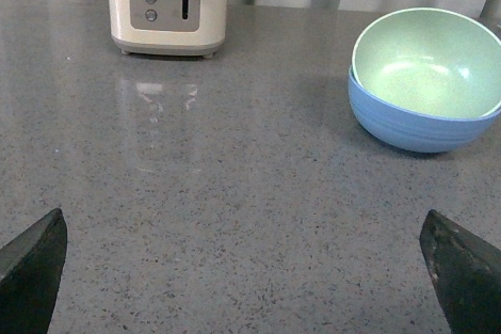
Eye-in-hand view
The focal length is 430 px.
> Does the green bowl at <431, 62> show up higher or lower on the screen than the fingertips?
higher
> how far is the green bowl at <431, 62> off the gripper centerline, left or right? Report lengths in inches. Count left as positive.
-8.8
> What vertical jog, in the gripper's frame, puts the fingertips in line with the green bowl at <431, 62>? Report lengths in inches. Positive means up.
-3.1
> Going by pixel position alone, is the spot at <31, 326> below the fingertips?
yes
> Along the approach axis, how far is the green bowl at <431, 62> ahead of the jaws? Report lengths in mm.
325
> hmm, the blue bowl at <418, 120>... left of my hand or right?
right
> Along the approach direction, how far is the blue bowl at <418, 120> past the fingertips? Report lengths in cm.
22.2
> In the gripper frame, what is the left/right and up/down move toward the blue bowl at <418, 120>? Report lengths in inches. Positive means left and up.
[-6.5, -3.5]
